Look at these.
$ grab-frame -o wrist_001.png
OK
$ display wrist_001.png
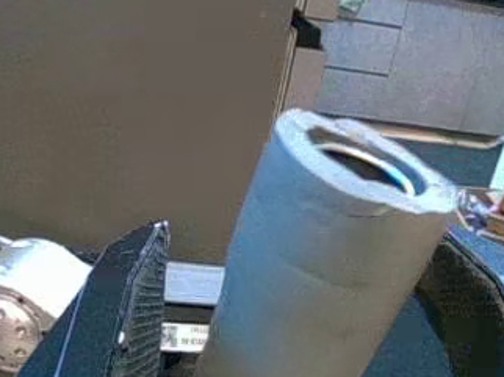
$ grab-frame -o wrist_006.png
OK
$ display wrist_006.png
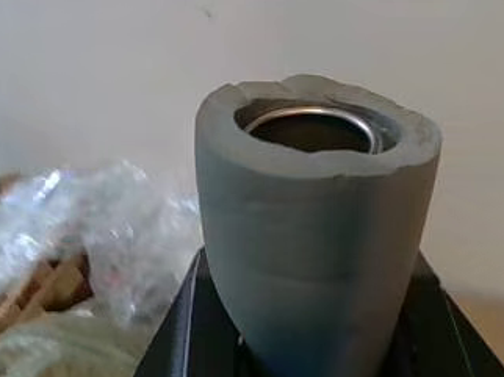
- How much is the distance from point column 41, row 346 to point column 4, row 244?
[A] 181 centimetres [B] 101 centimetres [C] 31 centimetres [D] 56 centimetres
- [C]
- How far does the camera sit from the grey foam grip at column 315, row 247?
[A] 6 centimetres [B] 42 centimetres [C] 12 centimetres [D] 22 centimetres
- [A]
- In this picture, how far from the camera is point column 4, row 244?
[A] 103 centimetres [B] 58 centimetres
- [A]
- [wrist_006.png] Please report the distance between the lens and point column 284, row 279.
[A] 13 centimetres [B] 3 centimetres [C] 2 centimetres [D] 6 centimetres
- [D]
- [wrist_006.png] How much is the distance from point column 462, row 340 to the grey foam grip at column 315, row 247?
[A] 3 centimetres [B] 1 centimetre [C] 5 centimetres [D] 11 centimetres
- [A]
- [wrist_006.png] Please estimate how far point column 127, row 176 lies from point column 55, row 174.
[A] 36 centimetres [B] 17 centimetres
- [B]
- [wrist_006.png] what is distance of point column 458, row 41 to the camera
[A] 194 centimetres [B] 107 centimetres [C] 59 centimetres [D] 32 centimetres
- [C]
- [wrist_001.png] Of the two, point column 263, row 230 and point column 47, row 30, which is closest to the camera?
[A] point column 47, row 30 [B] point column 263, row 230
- [B]
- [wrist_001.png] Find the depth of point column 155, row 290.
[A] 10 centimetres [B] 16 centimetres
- [A]
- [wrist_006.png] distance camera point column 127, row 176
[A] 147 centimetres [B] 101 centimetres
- [B]
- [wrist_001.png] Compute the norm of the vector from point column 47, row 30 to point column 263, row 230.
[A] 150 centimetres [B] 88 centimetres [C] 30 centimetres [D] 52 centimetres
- [B]
